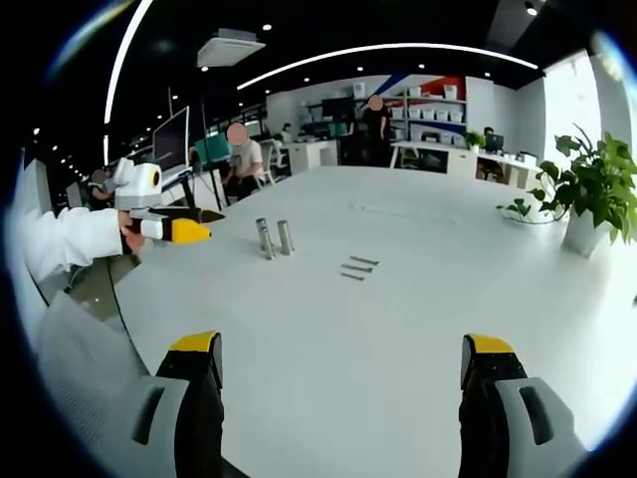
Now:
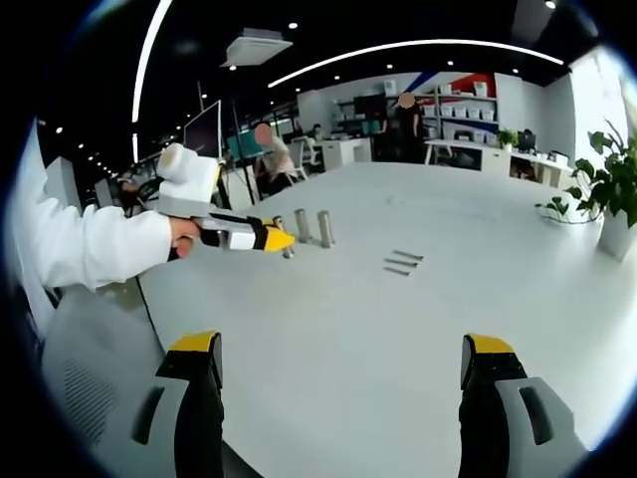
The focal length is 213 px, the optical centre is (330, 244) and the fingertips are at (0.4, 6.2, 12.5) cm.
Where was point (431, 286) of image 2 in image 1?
[386, 290]
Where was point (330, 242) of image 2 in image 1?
[290, 249]
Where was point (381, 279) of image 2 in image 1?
[337, 285]
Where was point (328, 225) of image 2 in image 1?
[288, 233]
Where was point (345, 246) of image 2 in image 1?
[304, 252]
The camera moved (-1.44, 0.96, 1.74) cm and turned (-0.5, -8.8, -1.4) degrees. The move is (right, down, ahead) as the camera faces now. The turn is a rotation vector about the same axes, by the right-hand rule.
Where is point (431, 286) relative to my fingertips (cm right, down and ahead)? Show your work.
Match in image 1: (386, 290)
Lens distortion: too large to triangulate
Depth ≈ 25.9 cm
Right of the camera ≈ 13.6 cm
Down from the camera ≈ 5.7 cm
From the fingertips = (right, down, depth) - fingertips = (13.6, 5.7, 25.9) - (0.4, 6.2, 12.5) = (13.2, -0.5, 13.4) cm
If I closed now, would that point be between the fingertips? no
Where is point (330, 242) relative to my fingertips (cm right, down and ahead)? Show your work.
Match in image 1: (290, 249)
Lens distortion: small
Without the rotation = (290, 249) rotated by (0.5, 8.8, 1.4) degrees = (323, 247)
Shift in x = 323 - 330 = -7 px, too small to triangulate
Depth ≈ 38.5 cm
Right of the camera = (x - centre x) * depth / focal length = (330 - 330) * 38.5 / 213 = 0.0 cm
Down from the camera = (y - centre y) * depth / focal length = (242 - 244) * 38.5 / 213 = -0.4 cm
From the fingertips = (right, down, depth) - fingertips = (0.0, -0.4, 38.5) - (0.4, 6.2, 12.5) = (-0.4, -6.6, 26.0) cm
If I closed now, would that point be between the fingertips? no
